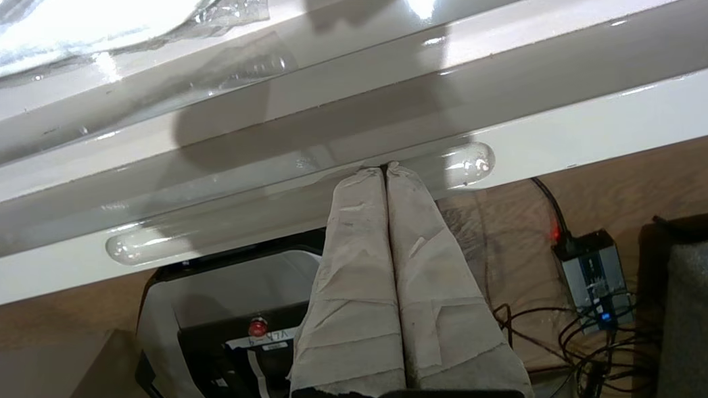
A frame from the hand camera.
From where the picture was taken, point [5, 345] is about 105.5 centimeters away.
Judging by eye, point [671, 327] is 74.1 centimeters from the camera.
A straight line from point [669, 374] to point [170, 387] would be 88.0 centimeters long.
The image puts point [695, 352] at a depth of 67.8 centimeters.
